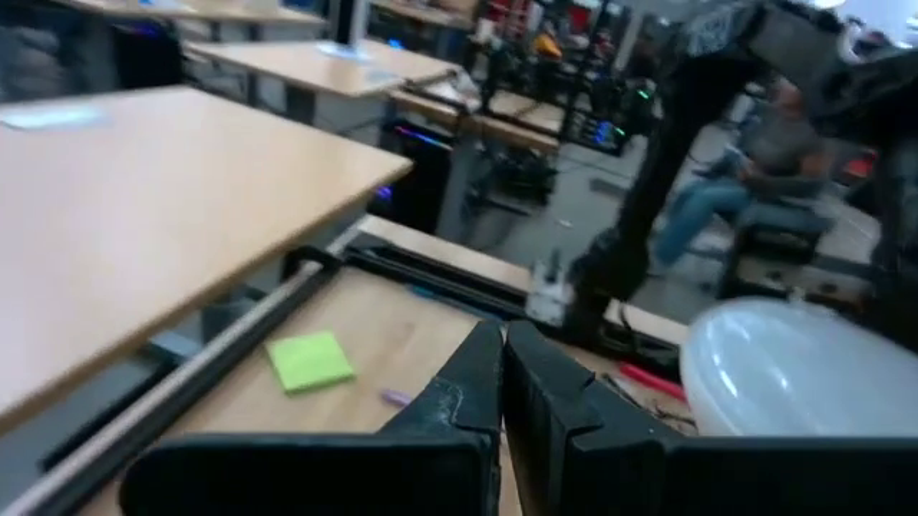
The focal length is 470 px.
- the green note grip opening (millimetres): 75
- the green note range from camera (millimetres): 512
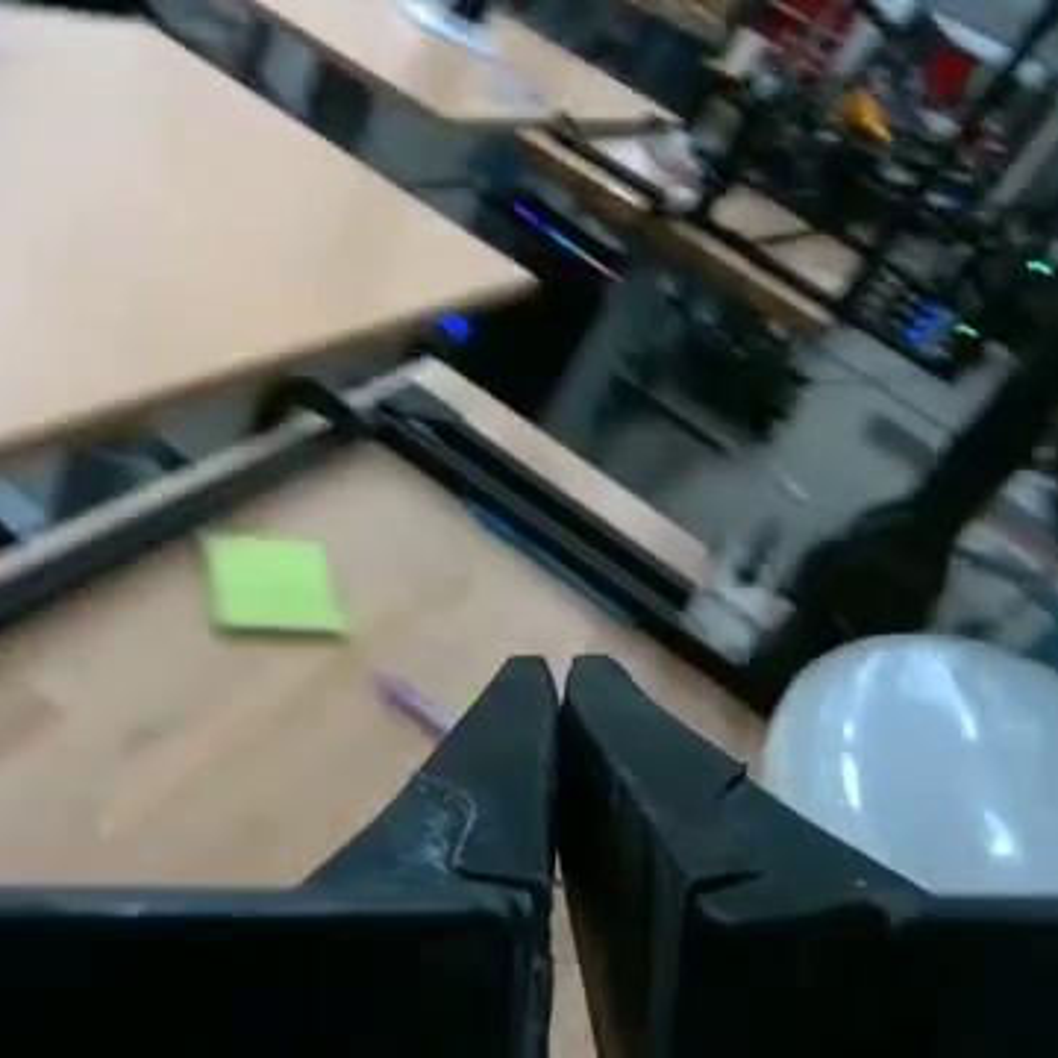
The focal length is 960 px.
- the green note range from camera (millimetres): 575
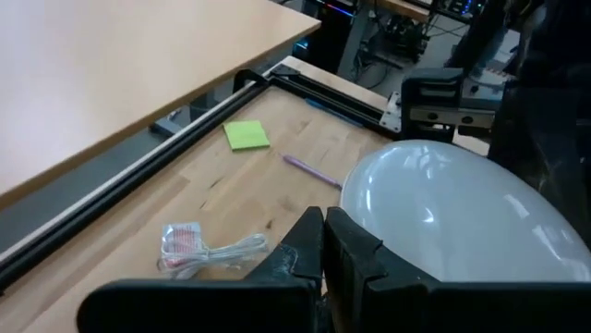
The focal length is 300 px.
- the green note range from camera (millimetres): 592
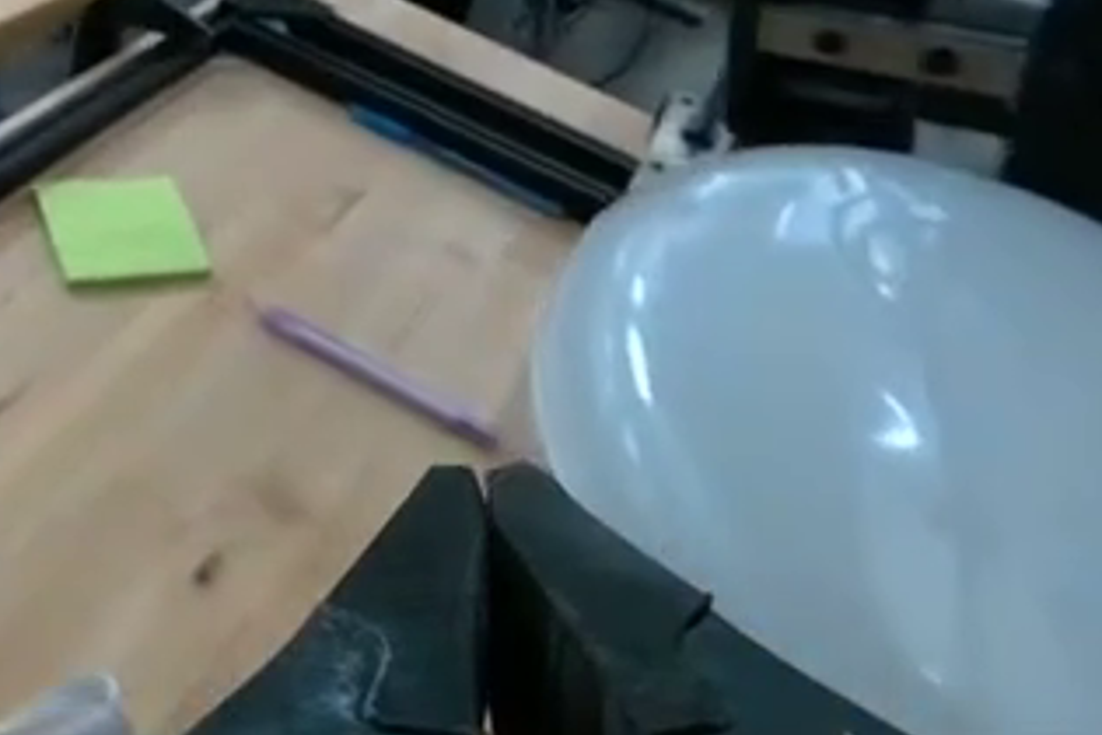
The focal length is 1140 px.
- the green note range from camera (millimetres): 584
